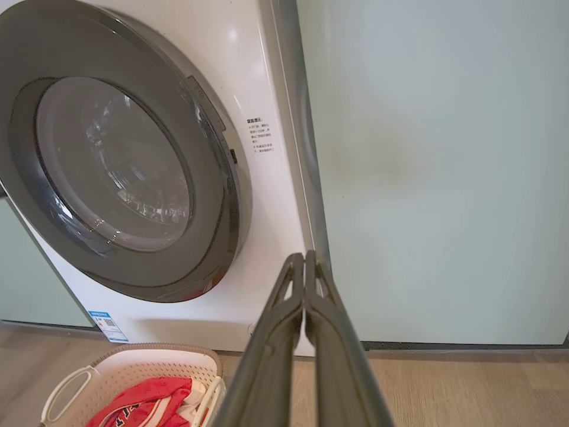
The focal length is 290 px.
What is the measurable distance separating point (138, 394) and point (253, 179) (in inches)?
19.01

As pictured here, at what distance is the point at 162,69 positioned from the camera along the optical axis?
35.9cm

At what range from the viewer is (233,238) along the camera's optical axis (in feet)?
1.465

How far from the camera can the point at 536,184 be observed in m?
0.371

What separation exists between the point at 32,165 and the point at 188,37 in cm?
39.8

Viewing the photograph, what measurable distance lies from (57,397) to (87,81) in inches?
21.04

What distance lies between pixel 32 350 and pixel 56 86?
0.868 m

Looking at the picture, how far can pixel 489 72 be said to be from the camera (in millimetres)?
323

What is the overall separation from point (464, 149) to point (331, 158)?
0.588 feet

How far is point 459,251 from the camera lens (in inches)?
17.48

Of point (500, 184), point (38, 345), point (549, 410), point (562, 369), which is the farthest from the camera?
point (38, 345)

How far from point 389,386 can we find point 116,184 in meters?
0.671

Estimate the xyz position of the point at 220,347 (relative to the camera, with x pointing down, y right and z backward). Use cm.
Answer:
(32.2, -15.4, -70.1)

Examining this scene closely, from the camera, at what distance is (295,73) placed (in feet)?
1.227

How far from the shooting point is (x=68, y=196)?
0.579 m

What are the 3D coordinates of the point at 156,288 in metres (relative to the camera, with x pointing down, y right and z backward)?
(0.146, -0.248, -0.573)

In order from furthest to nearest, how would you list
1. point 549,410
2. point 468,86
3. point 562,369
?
1. point 562,369
2. point 549,410
3. point 468,86

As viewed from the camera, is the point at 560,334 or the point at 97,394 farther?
the point at 97,394

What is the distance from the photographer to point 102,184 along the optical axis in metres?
0.561

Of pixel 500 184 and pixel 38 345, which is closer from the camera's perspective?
pixel 500 184

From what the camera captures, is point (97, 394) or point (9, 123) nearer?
point (9, 123)

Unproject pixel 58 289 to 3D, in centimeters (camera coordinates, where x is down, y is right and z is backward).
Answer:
(19.0, -56.0, -73.3)

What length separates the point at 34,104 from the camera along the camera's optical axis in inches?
18.45
